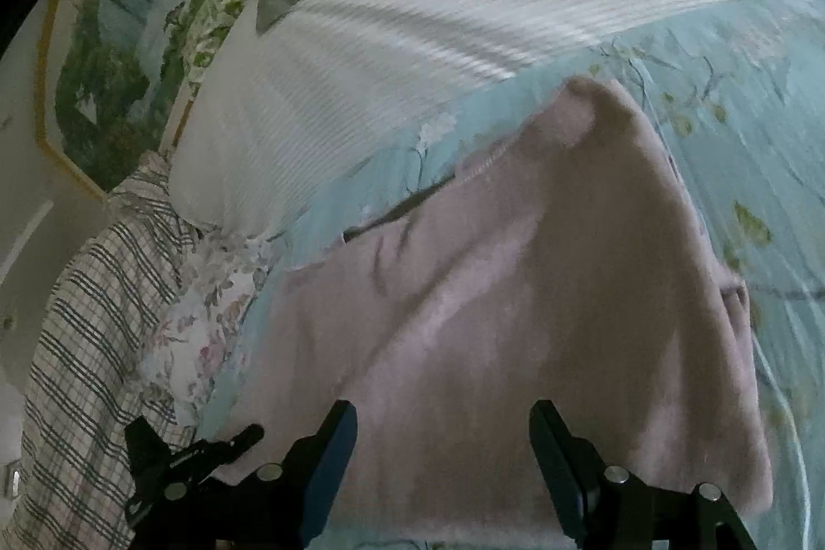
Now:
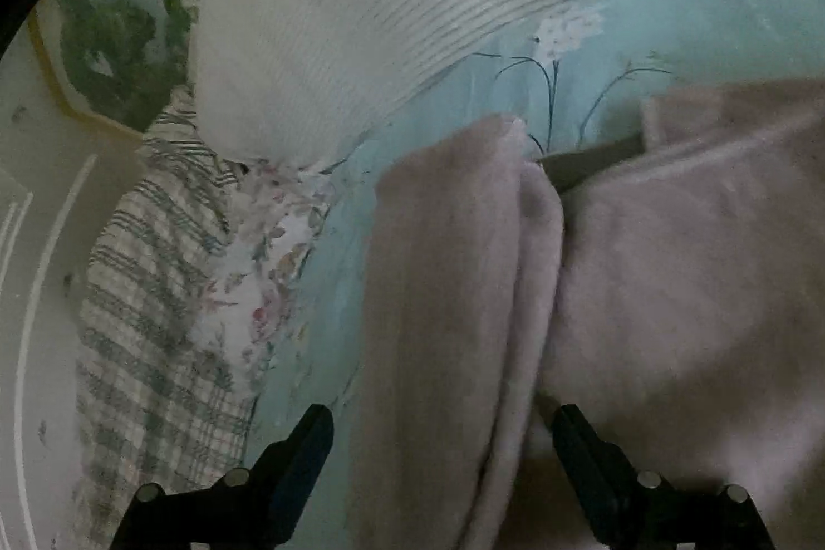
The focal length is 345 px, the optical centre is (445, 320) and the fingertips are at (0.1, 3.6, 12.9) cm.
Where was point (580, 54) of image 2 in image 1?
[441, 143]
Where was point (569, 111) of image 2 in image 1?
[427, 177]
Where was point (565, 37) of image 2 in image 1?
[434, 134]
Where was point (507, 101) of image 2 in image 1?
[396, 179]
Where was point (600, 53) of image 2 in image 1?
[451, 141]
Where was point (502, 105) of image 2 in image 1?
[393, 182]
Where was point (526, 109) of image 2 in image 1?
[406, 182]
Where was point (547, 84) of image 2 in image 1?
[420, 164]
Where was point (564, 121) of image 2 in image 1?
[425, 181]
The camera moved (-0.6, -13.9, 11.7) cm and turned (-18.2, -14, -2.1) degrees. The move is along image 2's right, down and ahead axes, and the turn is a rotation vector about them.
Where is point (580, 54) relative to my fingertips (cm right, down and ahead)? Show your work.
Match in image 1: (441, 143)
Lens distortion: too large to triangulate
Depth by eye ≈ 17.0 cm
Right of the camera ≈ 9.4 cm
Down from the camera ≈ -18.4 cm
From the fingertips = (right, down, depth) − fingertips = (9.4, -18.4, 17.0) − (0.1, 3.6, 12.9) = (9.3, -22.0, 4.1) cm
Is that point where the fingertips would close? no
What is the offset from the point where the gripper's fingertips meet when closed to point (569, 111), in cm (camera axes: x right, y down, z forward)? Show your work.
Match in image 1: (427, 177)
Lens distortion: too large to triangulate
Depth by eye ≈ 17.4 cm
Right of the camera ≈ 7.6 cm
Down from the camera ≈ -12.9 cm
From the fingertips = (right, down, depth) − fingertips = (7.6, -12.9, 17.4) − (0.1, 3.6, 12.9) = (7.5, -16.5, 4.5) cm
Is that point where the fingertips would close? no
